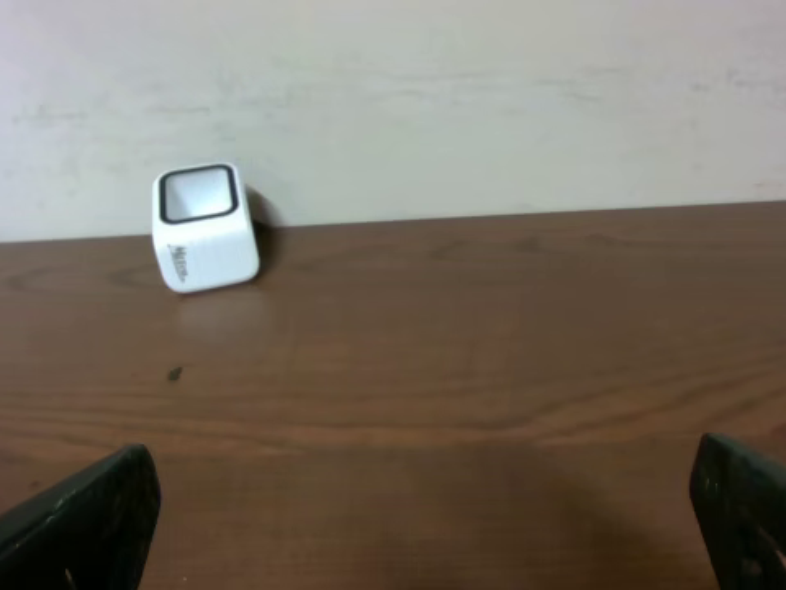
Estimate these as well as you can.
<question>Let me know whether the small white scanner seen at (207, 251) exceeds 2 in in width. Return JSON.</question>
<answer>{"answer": true}</answer>
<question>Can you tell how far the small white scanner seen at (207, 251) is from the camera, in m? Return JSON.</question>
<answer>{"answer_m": 0.477}</answer>
